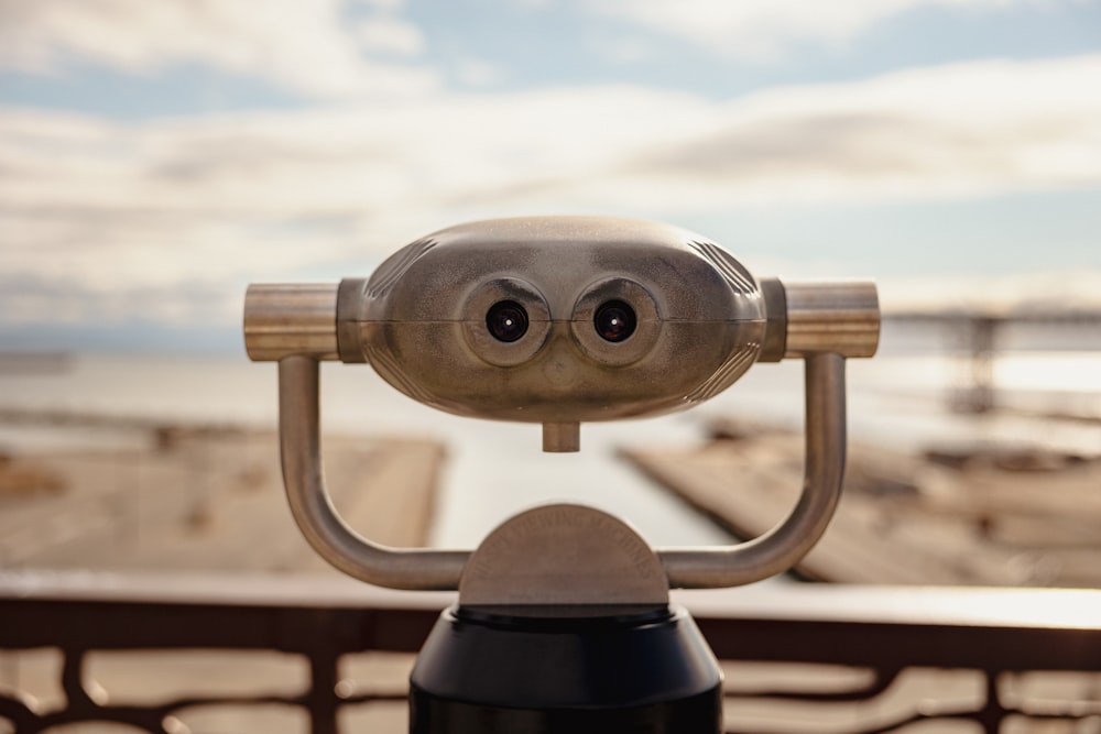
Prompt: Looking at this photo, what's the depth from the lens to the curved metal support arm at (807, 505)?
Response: roughly 110.0 cm

